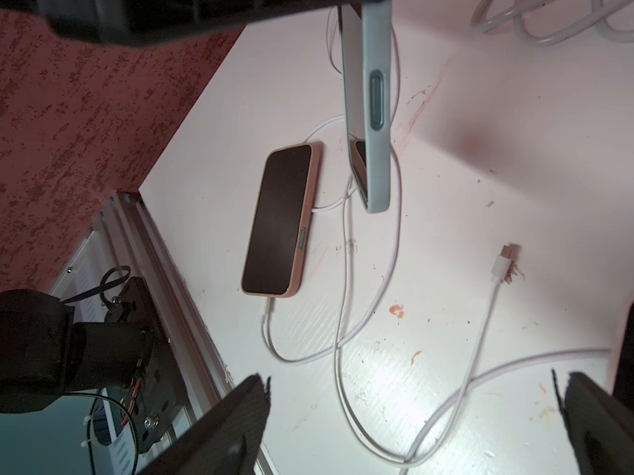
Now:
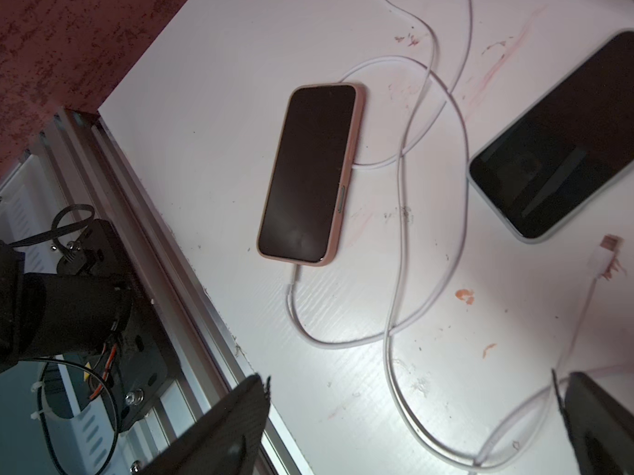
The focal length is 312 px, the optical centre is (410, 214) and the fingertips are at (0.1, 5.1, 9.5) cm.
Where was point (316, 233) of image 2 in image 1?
[283, 269]
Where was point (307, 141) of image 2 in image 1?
[277, 193]
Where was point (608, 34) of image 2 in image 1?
[505, 71]
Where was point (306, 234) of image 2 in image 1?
[275, 271]
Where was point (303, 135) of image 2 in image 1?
[275, 189]
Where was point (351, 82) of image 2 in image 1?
[311, 142]
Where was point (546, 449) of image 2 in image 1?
[461, 444]
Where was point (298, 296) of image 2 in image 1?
[273, 324]
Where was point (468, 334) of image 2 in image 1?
[399, 344]
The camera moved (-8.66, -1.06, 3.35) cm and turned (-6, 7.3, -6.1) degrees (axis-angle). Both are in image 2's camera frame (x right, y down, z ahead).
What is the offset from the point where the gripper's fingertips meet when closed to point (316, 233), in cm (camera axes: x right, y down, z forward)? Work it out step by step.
Match in image 1: (283, 269)
Lens distortion: small
Without the rotation = (283, 269) rotated by (6, -7.3, 6.1) degrees = (232, 222)
Disparity in x = 232 - 316 = -84 px
Pixels from centre = 232 - 410 = -178 px
Depth = (focal length * move right - pixels from centre * move ahead) / disparity = (312 * (-8.66) - (-178) * 3.35) / (-84) = (-2701.92 - (-596.3)) / (-84) = -2105.62 / (-84) = 25.1 cm
Right of the camera = (x - centre x) * depth / focal length = (316 - 410) * 25.1 / 312 = -7.6 cm
Down from the camera = (y - centre y) * depth / focal length = (233 - 214) * 25.1 / 312 = 1.5 cm
From the fingertips = (right, down, depth) - fingertips = (-7.6, 1.5, 25.1) - (0.1, 5.1, 9.5) = (-7.7, -3.6, 15.6) cm
Between the fingers? no
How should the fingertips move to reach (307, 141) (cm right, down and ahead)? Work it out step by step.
Match in image 1: (277, 193)
Lens distortion: small
Without the rotation = (277, 193) rotated by (6, -7.3, 6.1) degrees = (230, 140)
Disparity in x = 230 - 307 = -77 px
Pixels from centre = 230 - 410 = -180 px
Depth = (focal length * move right - pixels from centre * move ahead) / disparity = (312 * (-8.66) - (-180) * 3.35) / (-77) = (-2701.92 - (-603)) / (-77) = -2098.92 / (-77) = 27.3 cm
Right of the camera ~ -9.0 cm
Down from the camera ~ -6.0 cm
From the fingertips = (right, down, depth) - fingertips = (-9.0, -6.0, 27.3) - (0.1, 5.1, 9.5) = (-9.1, -11.1, 17.8) cm
Between the fingers? no
